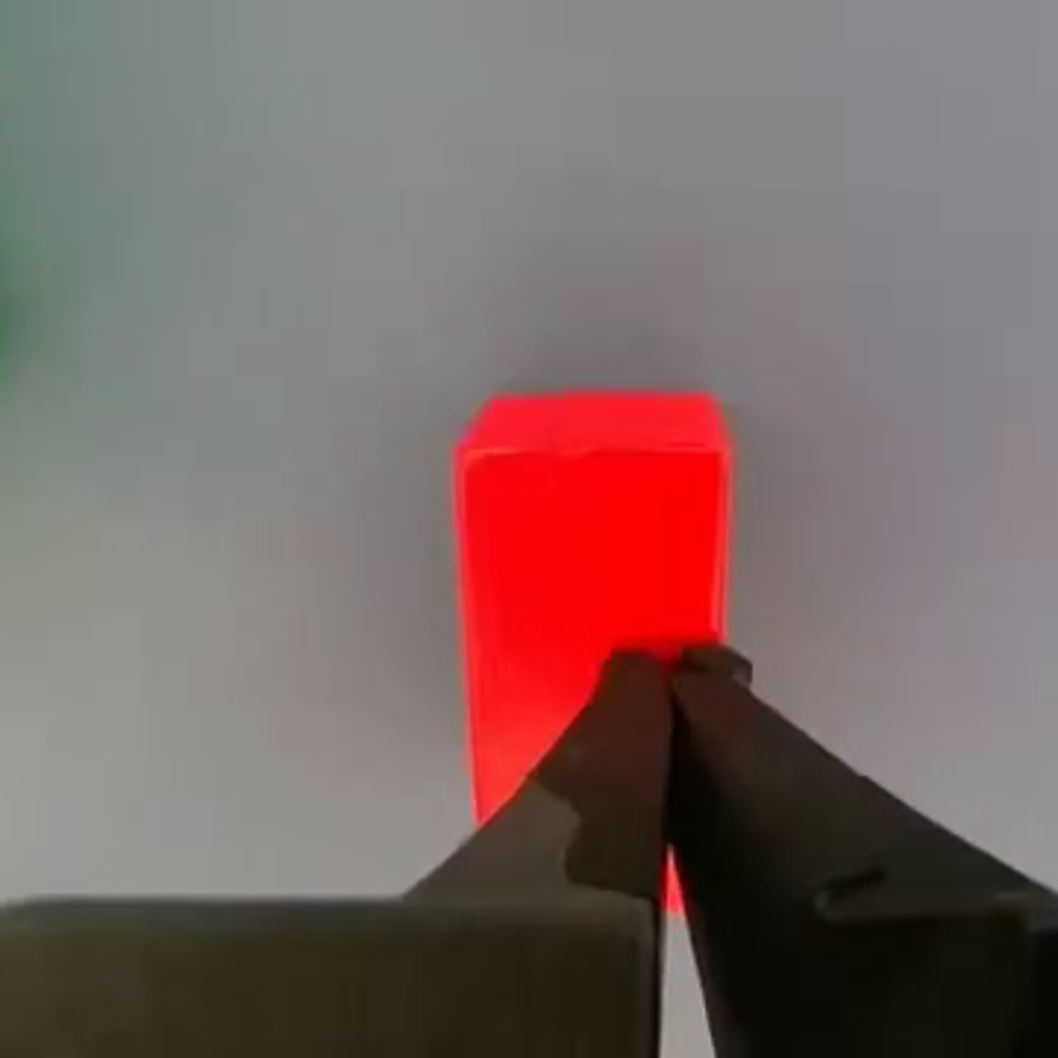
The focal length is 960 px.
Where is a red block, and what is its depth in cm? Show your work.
Position in the image: (589, 559)
Endpoints: (459, 609), (723, 598)
Size in pixels = sqrt((723 - 459)^2 + (609 - 598)^2) = 264 px
Actual size ≈ 2.9 cm
Depth = focal length * actual size / size in pixels = 960 * 2.9 / 264 = 10.5 cm
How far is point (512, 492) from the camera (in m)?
0.10
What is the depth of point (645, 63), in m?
0.12
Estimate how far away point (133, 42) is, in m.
0.12
